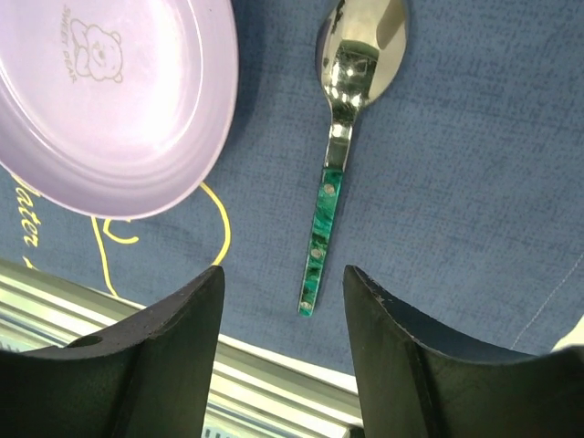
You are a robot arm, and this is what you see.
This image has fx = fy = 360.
1. Given 50 cm, is the spoon seen at (x=333, y=172) nearer the camera than that?
a) No
b) Yes
b)
2. distance from camera to the spot at (x=174, y=234)?
a) 12.7 cm
b) 25.8 cm
b)
3. What's the z-distance of the spot at (x=78, y=246) from the camera?
a) 29.1 cm
b) 62.0 cm
a)
4. Along the viewing direction, how far away is the spot at (x=482, y=63)?
a) 16.5 cm
b) 33.2 cm
a)
5. Please determine how far apart the spoon seen at (x=333, y=172) and the spot at (x=482, y=63) are.
a) 2.6 cm
b) 8.8 cm
c) 16.2 cm
d) 4.8 cm
b)
6. I'd like the distance from the camera to the spot at (x=328, y=307).
a) 25.5 cm
b) 121.2 cm
c) 11.7 cm
d) 55.6 cm
a)
